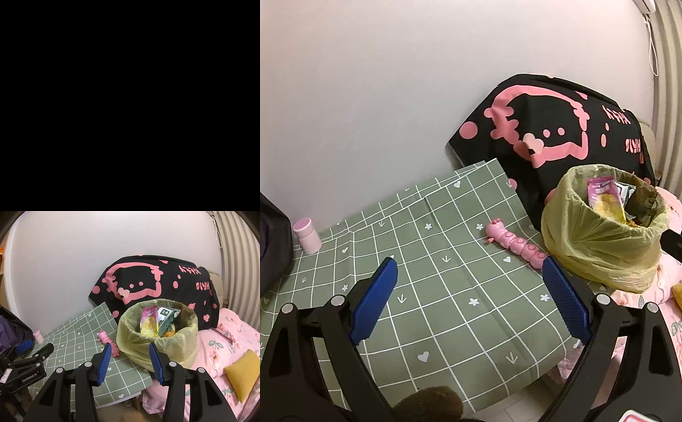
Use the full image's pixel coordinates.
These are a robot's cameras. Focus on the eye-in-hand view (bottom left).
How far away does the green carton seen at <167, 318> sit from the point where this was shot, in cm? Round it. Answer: Estimated at 30cm.
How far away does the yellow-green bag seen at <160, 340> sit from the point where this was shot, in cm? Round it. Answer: Estimated at 20cm.
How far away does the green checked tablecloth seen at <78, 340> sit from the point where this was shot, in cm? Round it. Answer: Estimated at 41cm.
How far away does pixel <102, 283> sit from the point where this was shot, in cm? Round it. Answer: Estimated at 46cm.
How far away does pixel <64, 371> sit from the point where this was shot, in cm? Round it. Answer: Estimated at 6cm.
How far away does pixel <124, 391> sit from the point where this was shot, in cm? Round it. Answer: Estimated at 23cm.
